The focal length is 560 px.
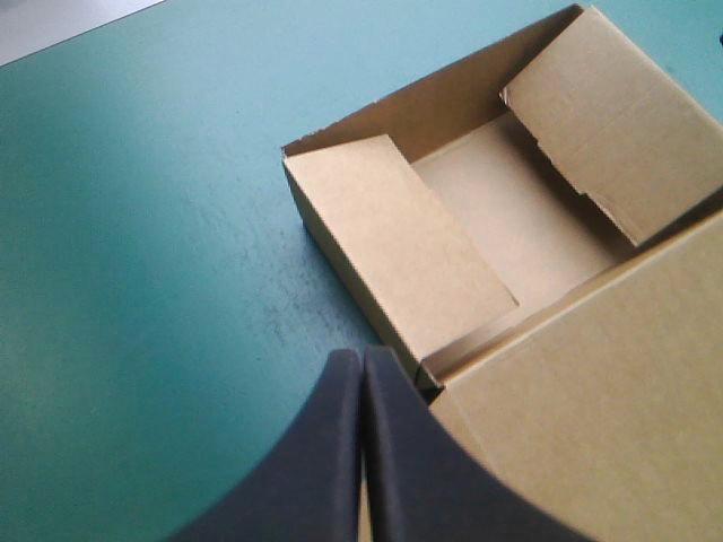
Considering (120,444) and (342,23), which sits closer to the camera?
(120,444)

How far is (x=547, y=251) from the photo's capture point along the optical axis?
0.375m

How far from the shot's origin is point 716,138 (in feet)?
0.980

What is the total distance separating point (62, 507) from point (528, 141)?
0.378 metres

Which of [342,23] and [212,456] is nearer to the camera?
[212,456]

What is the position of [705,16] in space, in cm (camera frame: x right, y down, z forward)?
(28.5, -18.6, 46.2)

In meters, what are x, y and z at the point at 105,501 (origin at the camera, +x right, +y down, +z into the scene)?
(-0.143, 0.148, 0.322)

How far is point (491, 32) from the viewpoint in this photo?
1.509 feet

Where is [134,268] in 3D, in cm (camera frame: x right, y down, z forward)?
(-15.0, 1.7, 37.8)

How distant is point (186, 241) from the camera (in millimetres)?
386

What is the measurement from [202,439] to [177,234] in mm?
138

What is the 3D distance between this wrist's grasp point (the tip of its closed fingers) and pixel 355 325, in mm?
243

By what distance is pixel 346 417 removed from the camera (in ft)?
0.289

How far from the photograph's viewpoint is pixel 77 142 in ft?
1.374

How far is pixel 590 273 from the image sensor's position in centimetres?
36.9

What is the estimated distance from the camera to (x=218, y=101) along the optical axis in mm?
433

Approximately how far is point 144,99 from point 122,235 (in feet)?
0.378

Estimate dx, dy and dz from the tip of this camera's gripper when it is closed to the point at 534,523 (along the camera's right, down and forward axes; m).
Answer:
(0.017, -0.002, -0.060)

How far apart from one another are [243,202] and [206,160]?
0.046 m

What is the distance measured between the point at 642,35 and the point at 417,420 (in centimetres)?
47.0

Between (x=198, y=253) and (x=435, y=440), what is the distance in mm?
325

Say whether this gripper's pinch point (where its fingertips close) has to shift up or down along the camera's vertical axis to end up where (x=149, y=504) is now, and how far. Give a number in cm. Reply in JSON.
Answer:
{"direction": "down", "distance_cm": 11.7}

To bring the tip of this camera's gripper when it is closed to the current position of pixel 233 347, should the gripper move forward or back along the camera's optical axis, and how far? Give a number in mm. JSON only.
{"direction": "forward", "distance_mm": 237}

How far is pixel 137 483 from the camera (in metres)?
0.326
